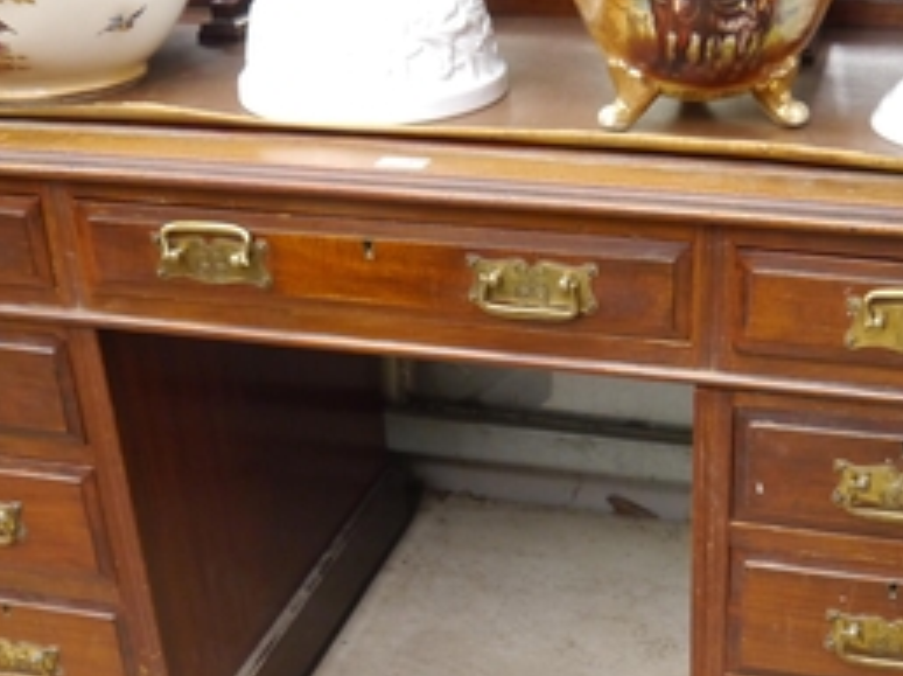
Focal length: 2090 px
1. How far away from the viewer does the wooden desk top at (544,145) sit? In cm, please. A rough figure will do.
approx. 177 cm
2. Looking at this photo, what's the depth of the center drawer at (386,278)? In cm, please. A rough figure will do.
approx. 178 cm
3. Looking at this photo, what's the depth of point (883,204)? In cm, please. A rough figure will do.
approx. 164 cm
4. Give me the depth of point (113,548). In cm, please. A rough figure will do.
approx. 203 cm
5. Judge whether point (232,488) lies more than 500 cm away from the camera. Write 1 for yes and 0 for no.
0
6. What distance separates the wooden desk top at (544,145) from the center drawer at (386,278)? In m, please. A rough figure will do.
approx. 0.17 m
